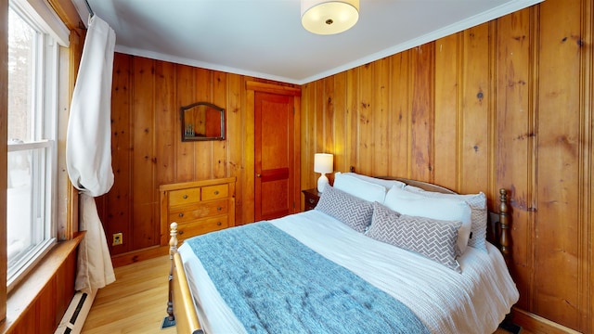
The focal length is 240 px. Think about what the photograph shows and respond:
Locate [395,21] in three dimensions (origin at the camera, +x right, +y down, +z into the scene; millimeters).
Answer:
(828, -1217, 2049)

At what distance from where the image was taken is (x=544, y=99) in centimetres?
173

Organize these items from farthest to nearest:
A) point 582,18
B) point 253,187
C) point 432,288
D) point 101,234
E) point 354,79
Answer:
1. point 253,187
2. point 354,79
3. point 101,234
4. point 582,18
5. point 432,288

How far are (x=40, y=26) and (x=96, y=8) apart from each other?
0.56 meters

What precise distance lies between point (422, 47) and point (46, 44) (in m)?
2.98

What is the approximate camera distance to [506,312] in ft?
5.08

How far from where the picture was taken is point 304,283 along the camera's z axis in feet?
4.33

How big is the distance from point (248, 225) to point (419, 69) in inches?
87.7

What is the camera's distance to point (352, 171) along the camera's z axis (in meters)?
3.13

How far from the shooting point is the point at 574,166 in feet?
5.33

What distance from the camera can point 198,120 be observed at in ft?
10.3

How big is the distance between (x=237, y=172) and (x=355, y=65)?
210 centimetres

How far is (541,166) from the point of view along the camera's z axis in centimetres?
175

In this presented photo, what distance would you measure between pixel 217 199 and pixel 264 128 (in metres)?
1.24

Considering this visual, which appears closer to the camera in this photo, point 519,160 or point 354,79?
point 519,160

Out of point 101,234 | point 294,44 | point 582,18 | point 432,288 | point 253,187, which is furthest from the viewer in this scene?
point 253,187

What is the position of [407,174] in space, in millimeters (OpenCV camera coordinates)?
(1161, 83, 2561)

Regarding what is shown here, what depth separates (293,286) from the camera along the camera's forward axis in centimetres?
129

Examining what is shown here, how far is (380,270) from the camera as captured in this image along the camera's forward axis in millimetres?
1471

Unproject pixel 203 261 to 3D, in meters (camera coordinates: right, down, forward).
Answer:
(-0.59, 0.59, 1.54)

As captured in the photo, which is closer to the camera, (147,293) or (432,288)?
(432,288)

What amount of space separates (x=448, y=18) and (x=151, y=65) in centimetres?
300
